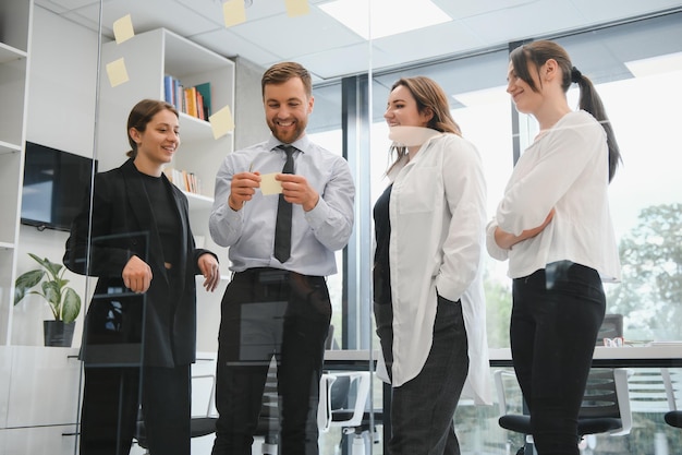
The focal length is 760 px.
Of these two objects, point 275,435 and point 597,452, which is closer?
point 597,452

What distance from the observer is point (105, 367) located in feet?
9.47

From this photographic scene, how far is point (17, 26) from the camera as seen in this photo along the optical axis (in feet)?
10.4

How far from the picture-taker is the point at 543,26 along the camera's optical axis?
221 centimetres

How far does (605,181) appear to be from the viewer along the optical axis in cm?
203

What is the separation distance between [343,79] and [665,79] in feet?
3.34

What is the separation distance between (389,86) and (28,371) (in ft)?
5.91

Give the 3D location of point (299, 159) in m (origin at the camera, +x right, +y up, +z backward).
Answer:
(-0.14, 0.22, -2.51)

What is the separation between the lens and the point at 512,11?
232 centimetres

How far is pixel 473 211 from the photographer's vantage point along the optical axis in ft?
6.81

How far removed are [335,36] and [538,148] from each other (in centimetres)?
94

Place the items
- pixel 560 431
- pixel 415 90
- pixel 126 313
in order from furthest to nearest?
1. pixel 126 313
2. pixel 415 90
3. pixel 560 431

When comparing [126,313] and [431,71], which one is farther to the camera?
[126,313]

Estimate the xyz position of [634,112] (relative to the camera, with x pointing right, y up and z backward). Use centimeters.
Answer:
(80, 31, -209)

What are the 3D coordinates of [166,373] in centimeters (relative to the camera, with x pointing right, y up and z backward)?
(-63, -53, -275)

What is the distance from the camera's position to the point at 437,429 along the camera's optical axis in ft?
6.47

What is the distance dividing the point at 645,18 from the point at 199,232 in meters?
1.57

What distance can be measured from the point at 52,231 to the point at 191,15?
3.36 feet

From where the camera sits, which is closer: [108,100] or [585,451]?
[585,451]

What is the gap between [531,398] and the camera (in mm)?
1951

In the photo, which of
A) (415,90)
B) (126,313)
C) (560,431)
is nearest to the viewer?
(560,431)

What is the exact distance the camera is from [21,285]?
3084mm

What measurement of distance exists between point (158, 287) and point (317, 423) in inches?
32.4
